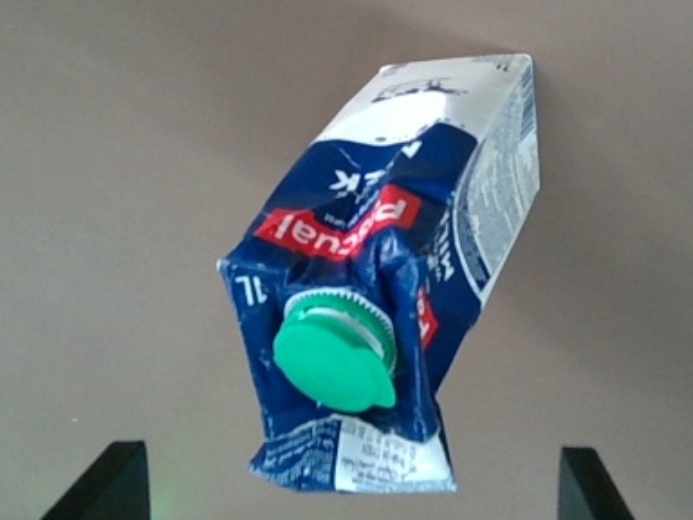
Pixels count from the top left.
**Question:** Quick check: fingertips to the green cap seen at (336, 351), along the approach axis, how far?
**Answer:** 0.9 centimetres more.

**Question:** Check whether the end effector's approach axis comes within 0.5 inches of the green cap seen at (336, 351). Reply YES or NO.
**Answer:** NO

